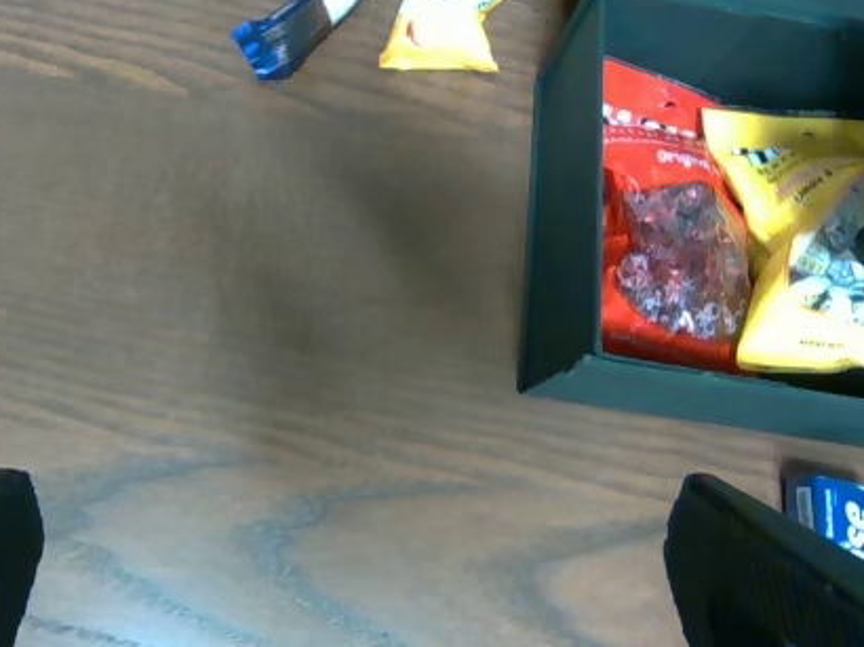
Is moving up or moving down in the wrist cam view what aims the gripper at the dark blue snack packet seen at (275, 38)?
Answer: Up.
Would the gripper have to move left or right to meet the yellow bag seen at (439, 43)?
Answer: Right.
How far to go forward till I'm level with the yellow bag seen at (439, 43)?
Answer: Approx. 309 mm.
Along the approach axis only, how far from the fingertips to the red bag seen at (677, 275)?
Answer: Approx. 205 mm.
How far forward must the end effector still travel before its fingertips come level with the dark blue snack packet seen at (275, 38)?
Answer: Approx. 298 mm.
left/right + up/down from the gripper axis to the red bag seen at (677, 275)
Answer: Right: 148 mm; down: 66 mm.
